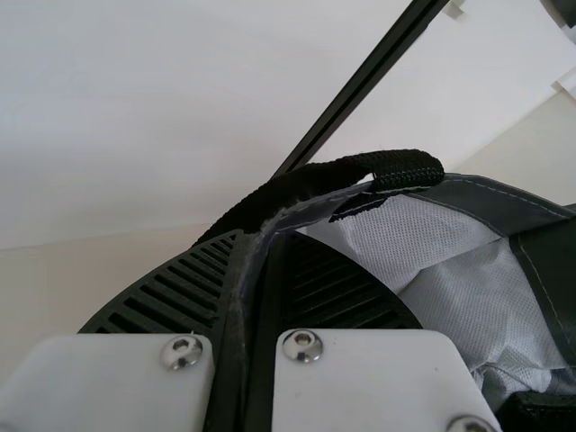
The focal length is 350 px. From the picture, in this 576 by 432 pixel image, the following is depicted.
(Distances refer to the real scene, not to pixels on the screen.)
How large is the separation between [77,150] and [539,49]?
56.3cm

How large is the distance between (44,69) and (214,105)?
12.1 cm

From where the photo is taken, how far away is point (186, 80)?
0.844 feet

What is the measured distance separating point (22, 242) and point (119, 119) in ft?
0.585

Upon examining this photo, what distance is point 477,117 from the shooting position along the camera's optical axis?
22.87 inches

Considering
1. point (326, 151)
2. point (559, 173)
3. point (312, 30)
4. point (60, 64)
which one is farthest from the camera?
point (559, 173)

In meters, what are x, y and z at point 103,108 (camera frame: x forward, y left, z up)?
(0.244, 0.130, 0.072)

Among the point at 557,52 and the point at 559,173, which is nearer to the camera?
the point at 557,52

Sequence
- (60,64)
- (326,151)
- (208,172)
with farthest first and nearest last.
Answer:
1. (326,151)
2. (208,172)
3. (60,64)

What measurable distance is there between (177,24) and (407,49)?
0.749ft

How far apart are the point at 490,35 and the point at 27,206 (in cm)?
49.4

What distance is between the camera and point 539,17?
400 millimetres

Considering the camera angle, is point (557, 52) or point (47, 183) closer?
point (47, 183)

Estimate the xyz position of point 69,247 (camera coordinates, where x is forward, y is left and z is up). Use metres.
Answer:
(0.361, 0.226, -0.039)

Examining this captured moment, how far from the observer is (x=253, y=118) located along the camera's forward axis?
33.0 cm

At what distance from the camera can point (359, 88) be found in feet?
1.192

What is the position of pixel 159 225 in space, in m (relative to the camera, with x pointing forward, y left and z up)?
(0.423, 0.155, -0.018)

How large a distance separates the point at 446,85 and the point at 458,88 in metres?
0.033

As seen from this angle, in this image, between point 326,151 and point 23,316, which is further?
point 326,151

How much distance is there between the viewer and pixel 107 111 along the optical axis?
24.8 centimetres

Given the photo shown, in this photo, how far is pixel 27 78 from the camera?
0.668ft

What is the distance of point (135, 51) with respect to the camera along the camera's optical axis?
0.219 metres

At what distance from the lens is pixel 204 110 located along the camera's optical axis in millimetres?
292
